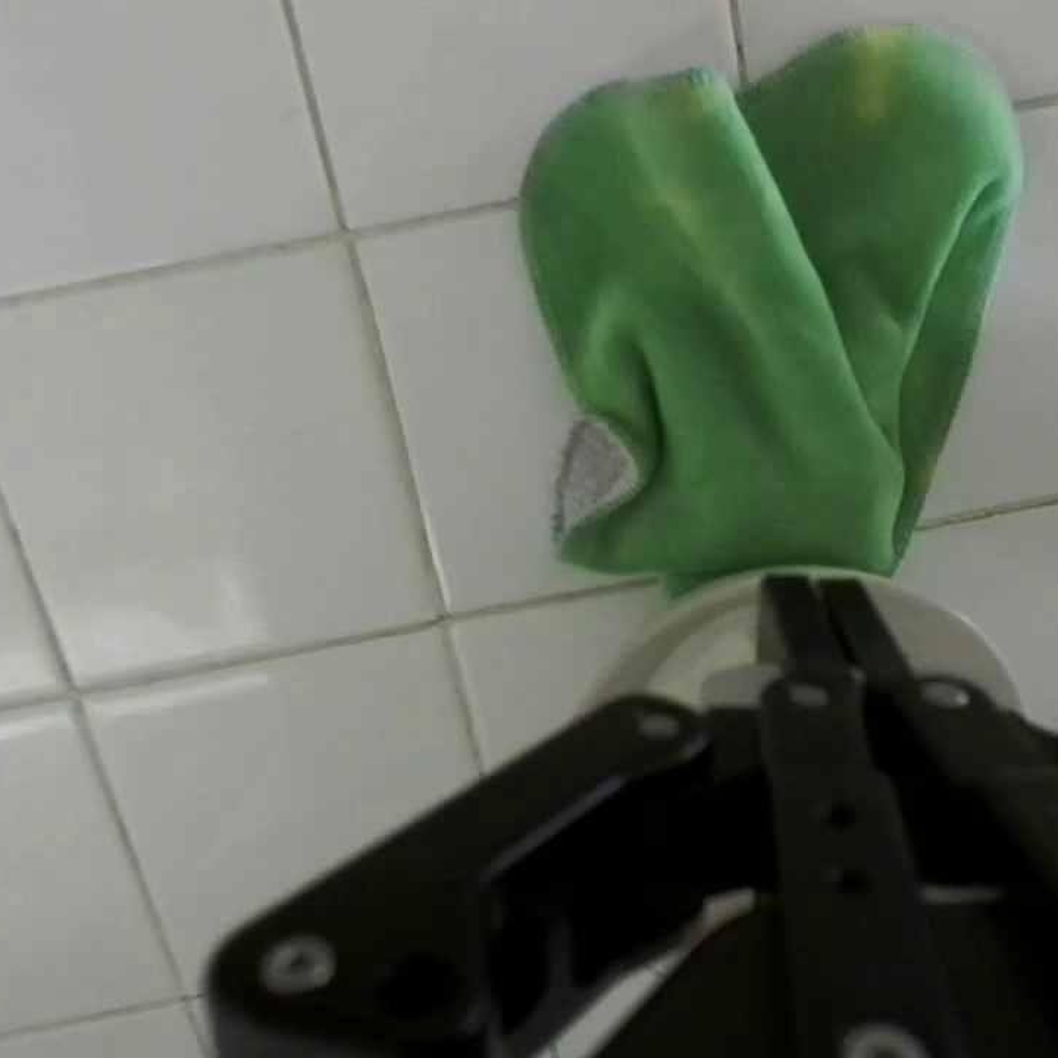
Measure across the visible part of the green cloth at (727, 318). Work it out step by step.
Physical size ≈ 11.8 cm
Endpoints: (553, 338), (988, 289)
Size in the image = √((988 - 553)² + (338 - 289)²) = 438 px
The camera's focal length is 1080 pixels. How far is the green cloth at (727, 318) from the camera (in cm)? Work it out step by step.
Depth = focal length × physical size / size in the image = 1080 × 11.8 / 438 = 29.1 cm
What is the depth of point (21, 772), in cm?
32.7
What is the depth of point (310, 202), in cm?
28.4
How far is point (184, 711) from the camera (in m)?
0.324
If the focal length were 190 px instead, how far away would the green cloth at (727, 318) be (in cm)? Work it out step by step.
Depth = focal length × physical size / size in the image = 190 × 11.8 / 438 = 5.1 cm
